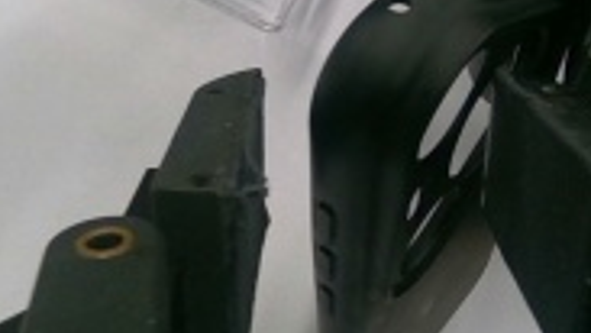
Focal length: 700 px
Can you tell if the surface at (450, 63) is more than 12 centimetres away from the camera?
nope
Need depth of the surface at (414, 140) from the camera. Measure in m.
roughly 0.095 metres
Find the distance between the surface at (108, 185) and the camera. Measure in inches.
roughly 10.2 inches
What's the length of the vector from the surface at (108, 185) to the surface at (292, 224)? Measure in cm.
roughly 7.3 centimetres
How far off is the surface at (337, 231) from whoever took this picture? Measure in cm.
roughly 10.5 centimetres
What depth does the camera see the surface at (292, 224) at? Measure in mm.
roughly 281 millimetres
